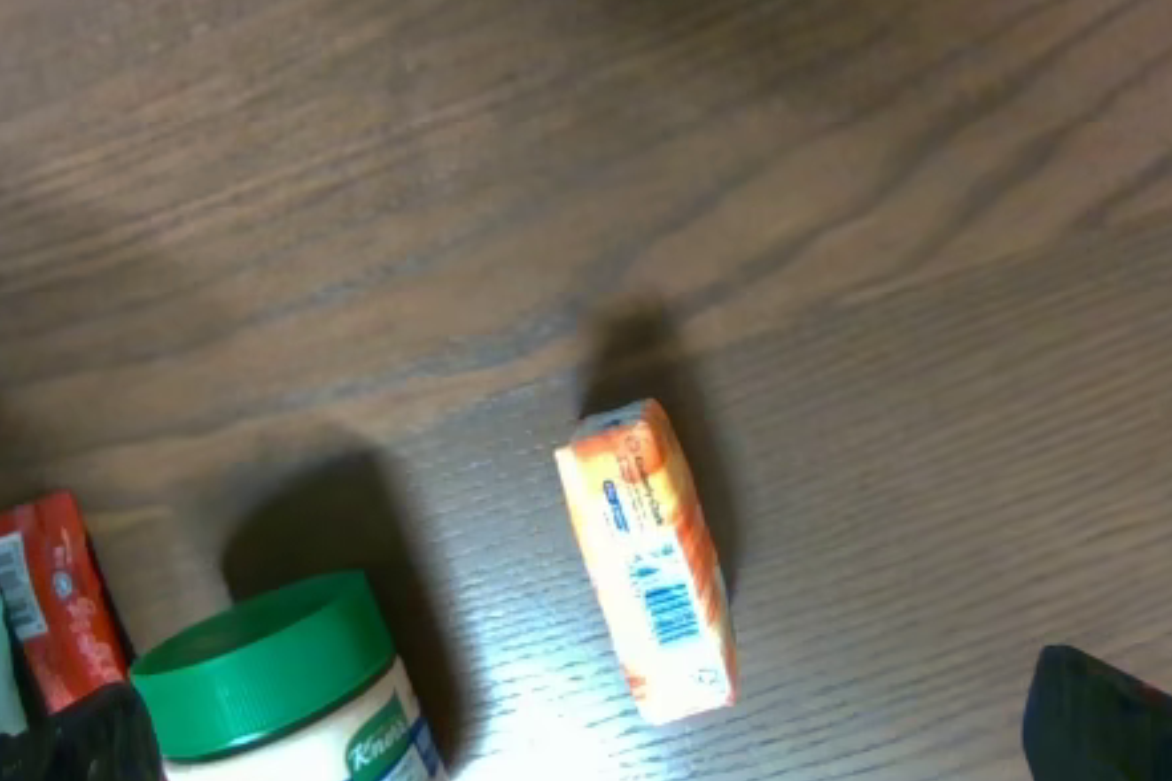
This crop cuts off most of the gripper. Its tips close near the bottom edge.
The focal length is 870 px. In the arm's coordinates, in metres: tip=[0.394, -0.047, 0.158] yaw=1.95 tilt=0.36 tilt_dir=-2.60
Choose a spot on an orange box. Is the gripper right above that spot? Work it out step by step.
Orange box: pixel (633, 500)
Spot straight below the gripper: (599, 537)
Offset right in the image ≈ 0.008 m
Offset up in the image ≈ 0.009 m
Image right, in the arm's axes = (cos(yaw), sin(yaw)) = (cos(1.95), sin(1.95)) = (-0.370, 0.929)
Image up, in the arm's axes = (-sin(yaw), cos(yaw)) = (-0.929, -0.370)
Move = offset right × image right + offset up × image up = 0.008 × (-0.370, 0.929) + 0.009 × (-0.929, -0.370) = (-0.011, 0.004) m
Goal = tip + move = (0.394, -0.047) + (-0.011, 0.004) = (0.383, -0.043) m
Distance to move = √((-0.011)² + 0.004²) = 0.012 m
Lined up (within 0.02 m)? 0.012 < 0.02, so yes
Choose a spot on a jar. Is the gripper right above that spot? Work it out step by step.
Jar: pixel (301, 763)
Spot straight below the gripper: (599, 537)
Offset right in the image ≈ -0.072 m
Offset up in the image ≈ -0.056 m
Image right, in the arm's axes = (cos(yaw), sin(yaw)) = (cos(1.95), sin(1.95)) = (-0.370, 0.929)
Image up, in the arm's axes = (-sin(yaw), cos(yaw)) = (-0.929, -0.370)
Move = offset right × image right + offset up × image up = -0.072 × (-0.370, 0.929) + (-0.056) × (-0.929, -0.370) = (0.079, -0.046) m
Goal = tip + move = (0.394, -0.047) + (0.079, -0.046) = (0.473, -0.093) m
Distance to move = √(0.079² + (-0.046)²) = 0.091 m
Lined up (within 0.02 m)? 0.091 ≥ 0.02, so no
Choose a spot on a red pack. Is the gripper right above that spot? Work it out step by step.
Red pack: pixel (35, 551)
Spot straight below the gripper: (599, 537)
Offset right in the image ≈ -0.176 m
Offset up in the image ≈ -0.018 m
Image right, in the arm's axes = (cos(yaw), sin(yaw)) = (cos(1.95), sin(1.95)) = (-0.370, 0.929)
Image up, in the arm's axes = (-sin(yaw), cos(yaw)) = (-0.929, -0.370)
Move = offset right × image right + offset up × image up = -0.176 × (-0.370, 0.929) + (-0.018) × (-0.929, -0.370) = (0.082, -0.157) m
Goal = tip + move = (0.394, -0.047) + (0.082, -0.157) = (0.476, -0.204) m
Distance to move = √(0.082² + (-0.157)²) = 0.177 m
Lined up (within 0.02 m)? 0.177 ≥ 0.02, so no
